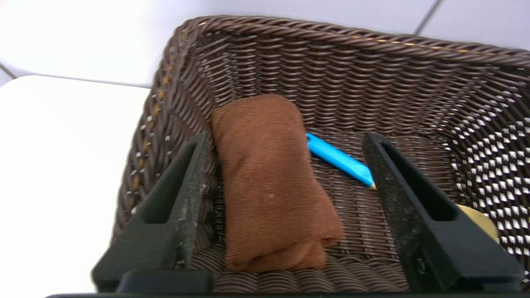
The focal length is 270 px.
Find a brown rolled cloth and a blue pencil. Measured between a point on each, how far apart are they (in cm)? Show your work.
Brown rolled cloth: pixel (269, 181), depth: about 18.4 cm
Blue pencil: pixel (339, 159), depth: about 24.7 cm
Gap across the image: about 6.7 cm
Depth gap = 24.7 - 18.4 = 6.3 cm
Total distance = sqrt(gap across the image^2 + depth gap^2) = sqrt(6.7^2 + 6.3^2) = 9.2 cm
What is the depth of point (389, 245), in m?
0.229
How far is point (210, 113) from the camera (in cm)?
23.3
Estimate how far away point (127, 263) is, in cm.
6.4
